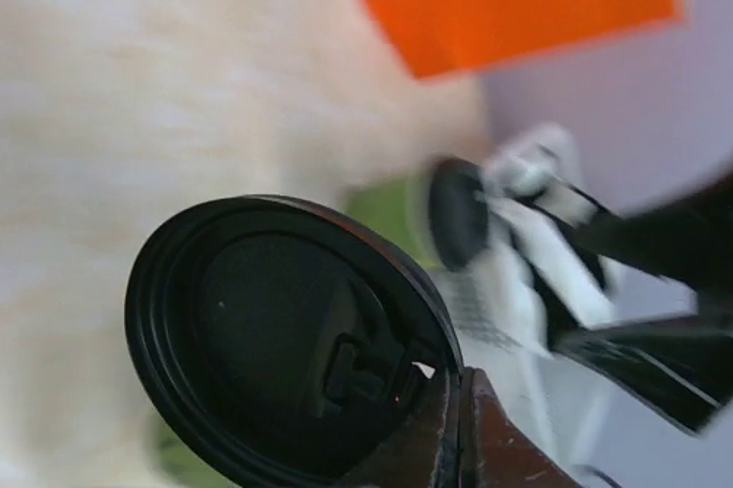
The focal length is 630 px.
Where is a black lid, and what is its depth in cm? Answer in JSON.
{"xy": [288, 316], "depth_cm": 15.9}
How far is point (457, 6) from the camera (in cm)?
56.2
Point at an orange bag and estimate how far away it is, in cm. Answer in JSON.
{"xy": [473, 8], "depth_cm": 56.1}
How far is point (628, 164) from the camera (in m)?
0.807
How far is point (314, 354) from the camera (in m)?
0.164
